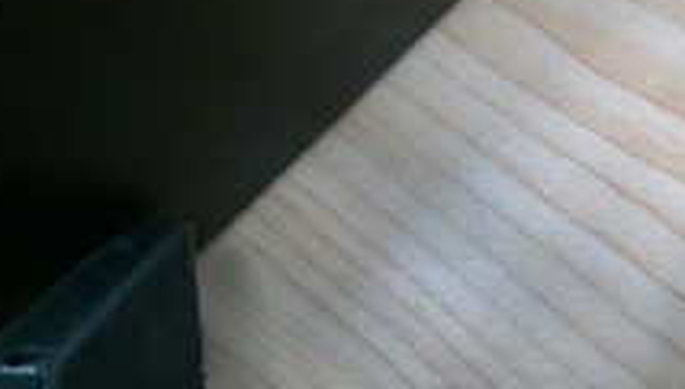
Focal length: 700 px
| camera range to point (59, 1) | 6.6 cm |
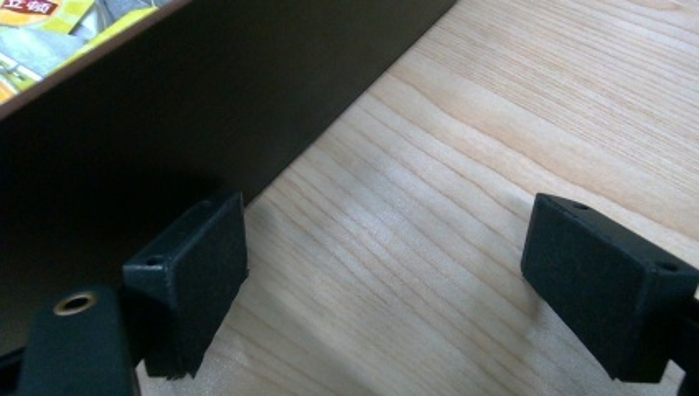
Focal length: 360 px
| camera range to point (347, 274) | 10.1 cm |
